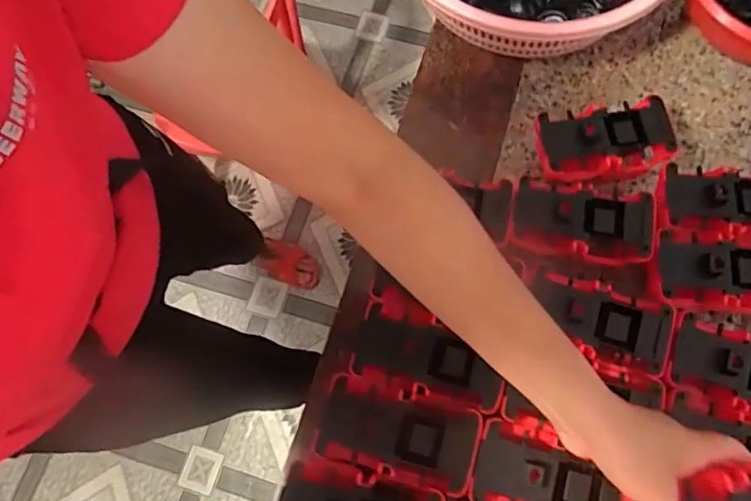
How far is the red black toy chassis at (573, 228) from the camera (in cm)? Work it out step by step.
Edge pixels: (511, 218), (653, 234)
Real span ~ 15.9 cm
Span in pixels = sqrt((653 - 511)**2 + (234 - 218)**2) = 143 px
Focal length ~ 540 px
Depth = focal length * real span / span in pixels = 540 * 15.9 / 143 = 60.0 cm
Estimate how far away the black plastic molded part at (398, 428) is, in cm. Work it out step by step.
Edge pixels: (319, 416), (474, 461)
Real span ~ 16.0 cm
Span in pixels = sqrt((474 - 319)**2 + (461 - 416)**2) = 161 px
Depth = focal length * real span / span in pixels = 540 * 16.0 / 161 = 53.7 cm
